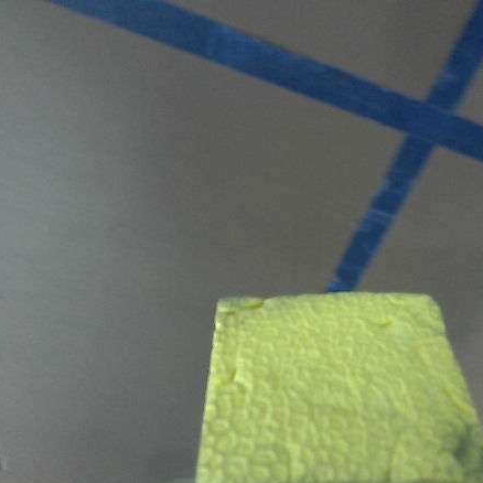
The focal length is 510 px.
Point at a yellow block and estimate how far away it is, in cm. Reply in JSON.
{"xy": [342, 408], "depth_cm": 11.0}
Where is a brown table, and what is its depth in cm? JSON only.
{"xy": [94, 221], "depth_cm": 16.2}
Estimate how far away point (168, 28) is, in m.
0.13
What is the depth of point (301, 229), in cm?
16.6
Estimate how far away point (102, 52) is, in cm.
13.6
